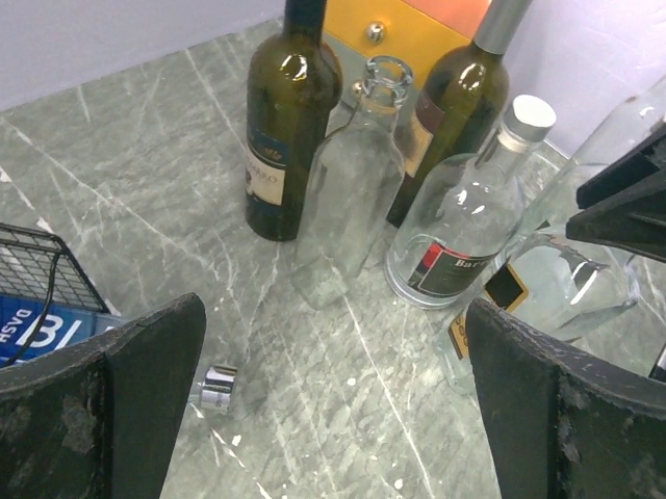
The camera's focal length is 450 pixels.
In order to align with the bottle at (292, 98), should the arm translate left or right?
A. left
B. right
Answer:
A
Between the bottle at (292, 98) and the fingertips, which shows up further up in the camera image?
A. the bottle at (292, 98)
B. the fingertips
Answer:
A
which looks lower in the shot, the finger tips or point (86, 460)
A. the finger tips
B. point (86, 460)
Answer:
B
